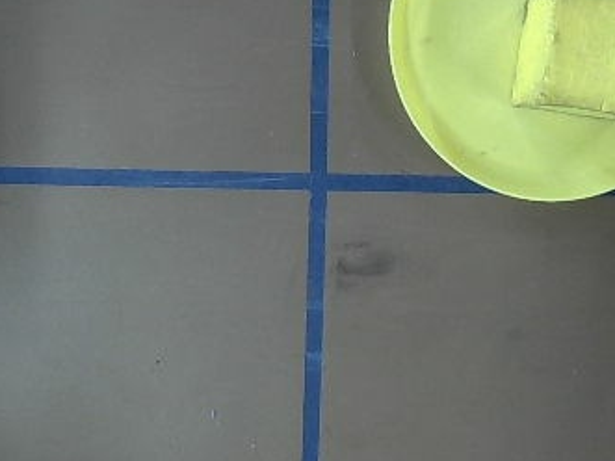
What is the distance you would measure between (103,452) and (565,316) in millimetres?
289

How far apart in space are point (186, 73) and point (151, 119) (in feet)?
0.109

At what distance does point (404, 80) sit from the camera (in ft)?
1.562

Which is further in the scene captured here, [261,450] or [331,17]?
[261,450]

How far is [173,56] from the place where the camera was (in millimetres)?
488

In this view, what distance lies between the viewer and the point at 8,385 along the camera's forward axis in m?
0.516

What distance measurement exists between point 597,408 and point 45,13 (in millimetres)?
395

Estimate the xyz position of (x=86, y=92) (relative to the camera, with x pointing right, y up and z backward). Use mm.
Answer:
(-125, 79, -492)

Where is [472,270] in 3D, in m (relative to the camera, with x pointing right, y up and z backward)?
(0.097, -0.023, -0.502)

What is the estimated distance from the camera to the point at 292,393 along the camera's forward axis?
1.686ft

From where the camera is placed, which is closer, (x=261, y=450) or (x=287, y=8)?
(x=287, y=8)

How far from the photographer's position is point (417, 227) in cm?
50.0

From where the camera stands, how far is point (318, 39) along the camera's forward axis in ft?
1.595

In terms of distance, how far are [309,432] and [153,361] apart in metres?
0.103

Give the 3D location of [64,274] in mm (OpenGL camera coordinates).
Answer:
(-142, -26, -506)

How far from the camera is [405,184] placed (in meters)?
0.496

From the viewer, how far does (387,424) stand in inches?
20.31

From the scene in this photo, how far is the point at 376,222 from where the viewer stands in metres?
0.499

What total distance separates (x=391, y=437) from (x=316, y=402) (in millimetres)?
50

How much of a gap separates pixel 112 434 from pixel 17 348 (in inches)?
2.99
